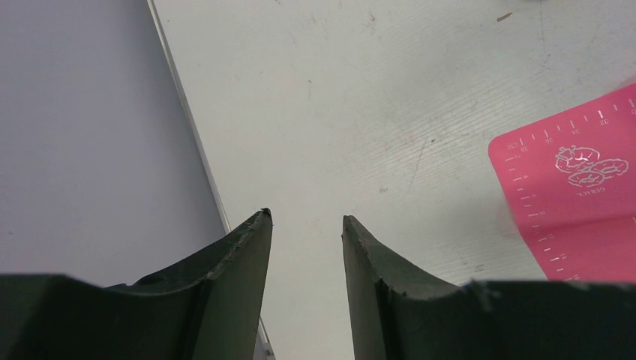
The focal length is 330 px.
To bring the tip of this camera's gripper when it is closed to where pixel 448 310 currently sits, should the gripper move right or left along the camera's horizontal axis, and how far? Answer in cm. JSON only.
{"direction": "right", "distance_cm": 2.0}

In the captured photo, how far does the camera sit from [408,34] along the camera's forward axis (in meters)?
0.324

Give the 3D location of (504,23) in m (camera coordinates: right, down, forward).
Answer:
(0.167, -0.142, 0.285)

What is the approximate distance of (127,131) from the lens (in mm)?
433

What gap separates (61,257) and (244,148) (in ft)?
0.751

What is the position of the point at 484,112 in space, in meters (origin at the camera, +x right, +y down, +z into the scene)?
(0.155, -0.066, 0.297)

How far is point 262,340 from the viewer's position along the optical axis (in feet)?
1.482

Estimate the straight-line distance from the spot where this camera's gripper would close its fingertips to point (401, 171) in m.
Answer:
0.211

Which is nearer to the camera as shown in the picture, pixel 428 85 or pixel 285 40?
pixel 428 85

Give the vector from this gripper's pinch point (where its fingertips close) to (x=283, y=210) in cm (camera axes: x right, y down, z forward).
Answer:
(-3.6, 1.6, 26.1)

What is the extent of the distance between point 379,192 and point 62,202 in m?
0.335

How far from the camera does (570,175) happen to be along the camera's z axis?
270mm

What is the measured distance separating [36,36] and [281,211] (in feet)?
1.173

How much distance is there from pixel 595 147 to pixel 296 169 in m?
0.286

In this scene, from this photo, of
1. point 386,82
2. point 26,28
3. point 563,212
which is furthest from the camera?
point 26,28

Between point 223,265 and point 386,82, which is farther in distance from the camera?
point 386,82

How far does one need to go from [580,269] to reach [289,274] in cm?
29.7

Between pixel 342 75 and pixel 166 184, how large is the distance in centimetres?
28.3

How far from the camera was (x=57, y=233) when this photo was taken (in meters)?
0.322

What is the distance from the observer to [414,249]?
0.336m

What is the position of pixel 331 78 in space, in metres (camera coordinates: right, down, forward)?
(0.018, -0.119, 0.367)

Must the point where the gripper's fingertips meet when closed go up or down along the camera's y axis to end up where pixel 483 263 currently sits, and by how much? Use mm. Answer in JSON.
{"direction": "down", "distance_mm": 58}

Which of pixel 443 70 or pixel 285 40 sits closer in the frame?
pixel 443 70

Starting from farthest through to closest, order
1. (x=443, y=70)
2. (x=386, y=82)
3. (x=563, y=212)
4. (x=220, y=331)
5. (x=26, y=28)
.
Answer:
(x=26, y=28) → (x=386, y=82) → (x=443, y=70) → (x=563, y=212) → (x=220, y=331)

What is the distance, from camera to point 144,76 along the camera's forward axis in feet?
1.621

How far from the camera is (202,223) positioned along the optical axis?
0.477m

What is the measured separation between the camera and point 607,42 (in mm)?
253
